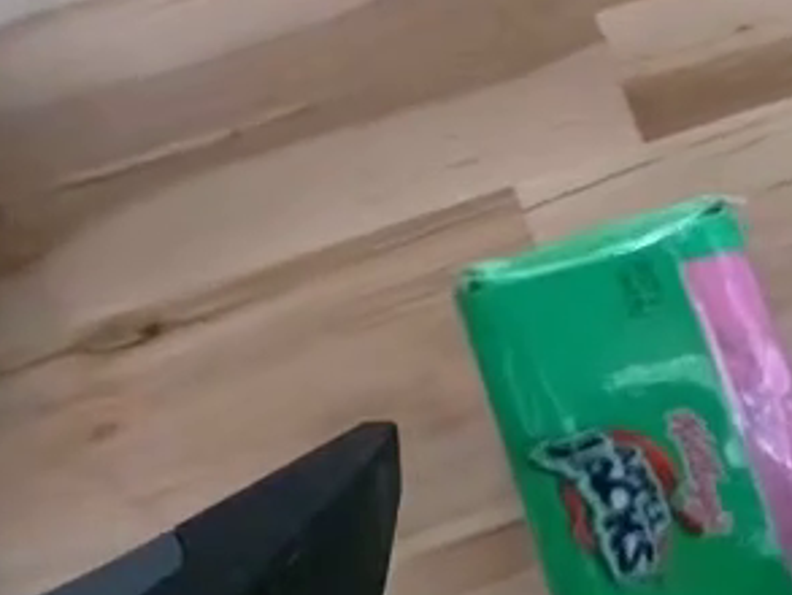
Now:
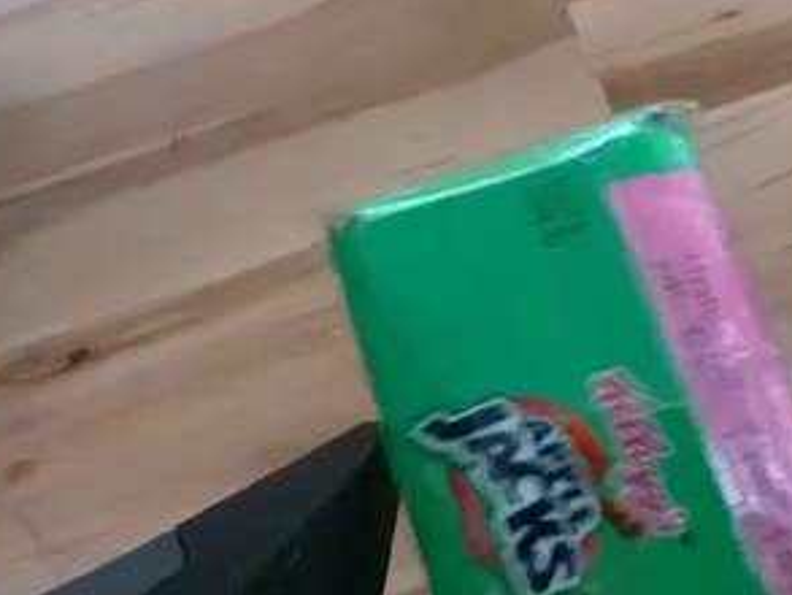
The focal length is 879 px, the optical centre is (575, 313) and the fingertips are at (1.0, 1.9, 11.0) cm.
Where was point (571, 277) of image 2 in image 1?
[652, 339]
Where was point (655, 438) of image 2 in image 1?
[713, 461]
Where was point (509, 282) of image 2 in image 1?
[604, 341]
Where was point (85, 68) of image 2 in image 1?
[145, 60]
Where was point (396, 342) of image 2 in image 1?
[517, 384]
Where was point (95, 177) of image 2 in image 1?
[161, 163]
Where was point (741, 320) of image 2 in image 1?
[779, 372]
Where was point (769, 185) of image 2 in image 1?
[779, 188]
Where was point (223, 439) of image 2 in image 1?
[287, 408]
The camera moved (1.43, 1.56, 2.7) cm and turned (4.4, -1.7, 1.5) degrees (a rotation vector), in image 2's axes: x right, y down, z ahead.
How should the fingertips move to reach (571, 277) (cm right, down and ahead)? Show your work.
In image 1: (652, 339)
Lens distortion: small
With the camera's turn undone = (652, 339) rotated by (-4.4, 1.7, -1.5) degrees = (680, 405)
Parallax in y = 405 - 277 = 128 px
Pixels from centre = 405 - 313 = 92 px
Depth = (focal length · move down - pixels from centre · move ahead) / parallax = (879 · 1.56 - 92 · 2.7) / 128 = (1371.24 - 248.4) / 128 = 1122.84 / 128 = 8.8 cm
Right of the camera = (x - centre x) · depth / focal length = (571 - 575) · 8.8 / 879 = 0.0 cm
Down from the camera = (y - centre y) · depth / focal length = (277 - 313) · 8.8 / 879 = -0.4 cm
From the fingertips = (right, down, depth) - fingertips = (0.0, -0.4, 8.8) - (1.0, 1.9, 11.0) = (-1.0, -2.3, -2.2) cm
Between the fingers? no
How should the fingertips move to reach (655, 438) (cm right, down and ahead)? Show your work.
In image 1: (713, 461)
Lens distortion: small
With the camera's turn undone = (713, 461) rotated by (-4.4, 1.7, -1.5) degrees = (747, 528)
Parallax in x = 747 - 655 = 92 px
Pixels from centre = 747 - 575 = 172 px
Depth = (focal length · move right - pixels from centre · move ahead) / parallax = (879 · 1.43 - 172 · 2.7) / 92 = (1256.97 - 464.4) / 92 = 792.57 / 92 = 8.6 cm
Right of the camera = (x - centre x) · depth / focal length = (655 - 575) · 8.6 / 879 = 0.8 cm
Down from the camera = (y - centre y) · depth / focal length = (438 - 313) · 8.6 / 879 = 1.2 cm
From the fingertips = (right, down, depth) - fingertips = (0.8, 1.2, 8.6) - (1.0, 1.9, 11.0) = (-0.2, -0.7, -2.4) cm
Between the fingers? maybe
